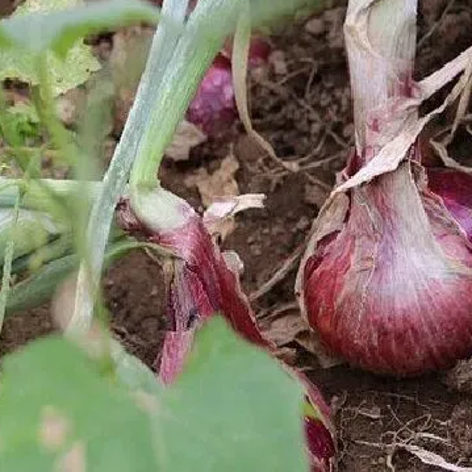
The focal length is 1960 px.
The onion at (212,297) is at a depth of 565 millimeters.
The picture puts point (318,308) at a depth of 609 millimeters.
Depth-wise, of point (208,359) and point (424,204), the nearer is point (208,359).
The estimated depth of point (376,299) from the camera is 594 millimeters.
Straight-line distance, point (208,359) to the onion at (212,297): 132 millimeters.
